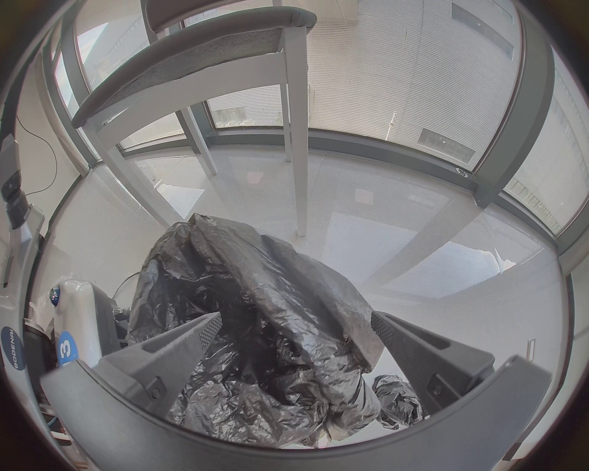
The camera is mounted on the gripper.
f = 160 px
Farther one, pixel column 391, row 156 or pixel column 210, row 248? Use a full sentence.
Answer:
Comparing how far pixel column 391, row 156 and pixel column 210, row 248 are from the camera, the farther is pixel column 391, row 156.
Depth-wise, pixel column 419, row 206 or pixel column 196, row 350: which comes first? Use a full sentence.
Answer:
Weighing pixel column 419, row 206 against pixel column 196, row 350 for camera distance, the nearer is pixel column 196, row 350.
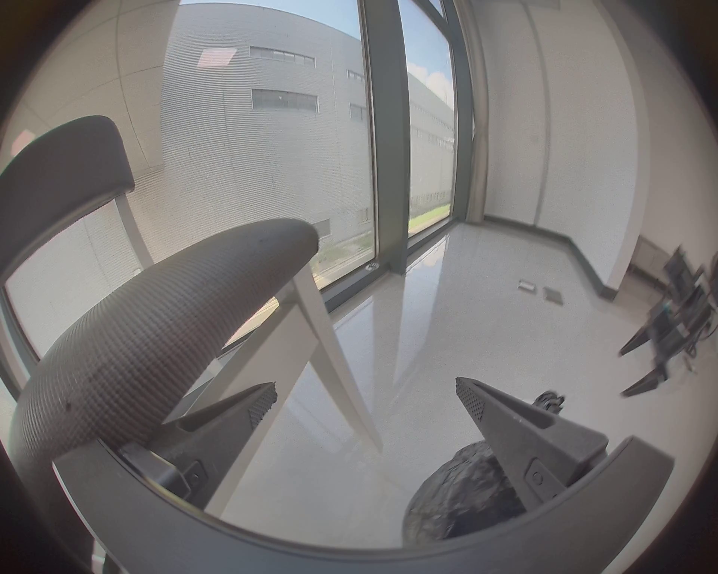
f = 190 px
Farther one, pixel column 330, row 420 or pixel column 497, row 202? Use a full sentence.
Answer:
Comparing how far pixel column 330, row 420 and pixel column 497, row 202 are from the camera, the farther is pixel column 497, row 202.
